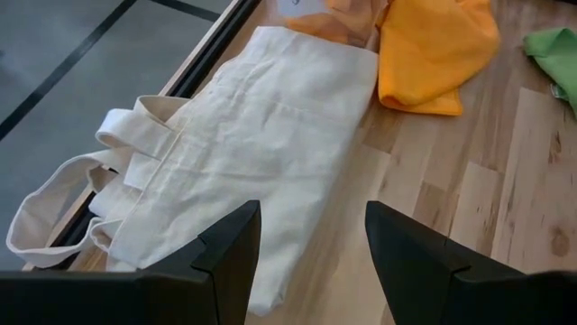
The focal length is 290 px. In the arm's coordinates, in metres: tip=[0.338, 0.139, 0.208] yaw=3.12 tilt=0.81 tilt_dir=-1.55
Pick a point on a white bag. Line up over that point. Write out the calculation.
White bag: pixel (242, 153)
Going straight down, the gripper lands at: (311, 276)
Offset right in the picture ≈ -0.070 m
Offset up in the picture ≈ 0.120 m
Picture right, in the arm's axes = (cos(yaw), sin(yaw)) = (cos(3.12), sin(3.12)) = (-1.000, 0.022)
Picture up, in the arm's axes = (-sin(yaw), cos(yaw)) = (-0.022, -1.000)
Move = offset right · picture right + offset up · picture up = -0.070 · (-1.000, 0.022) + 0.120 · (-0.022, -1.000) = (0.067, -0.122) m
New position = tip + move = (0.338, 0.139) + (0.067, -0.122) = (0.405, 0.017) m
Distance to move = √(0.067² + (-0.122)²) = 0.139 m
Lined up before the move (within 0.02 m)? 0.139 ≥ 0.02, so no
